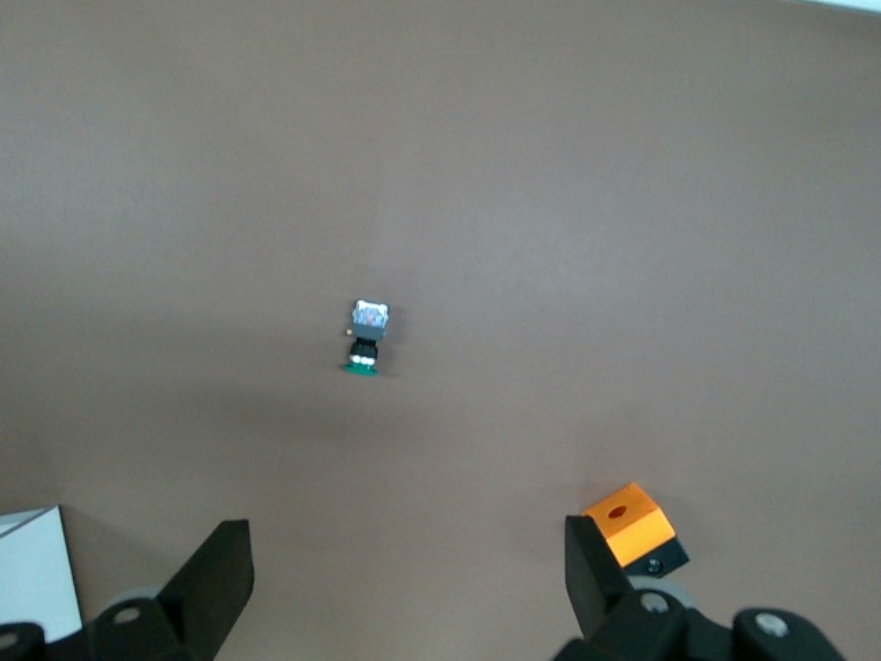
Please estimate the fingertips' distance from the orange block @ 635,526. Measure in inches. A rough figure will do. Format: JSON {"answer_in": 17}
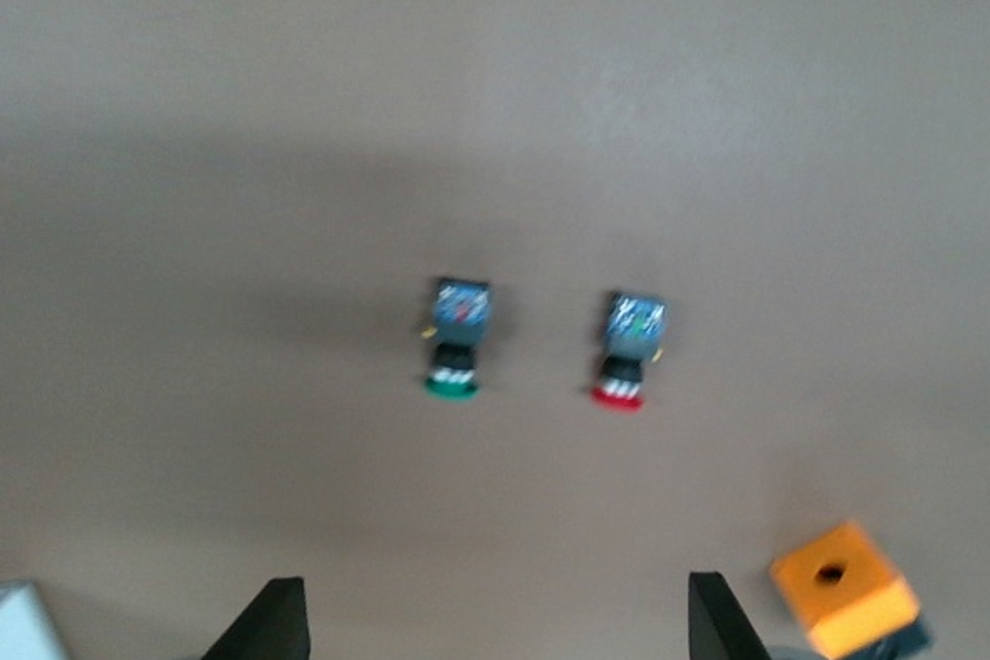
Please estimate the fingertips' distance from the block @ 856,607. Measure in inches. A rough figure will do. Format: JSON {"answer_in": 15}
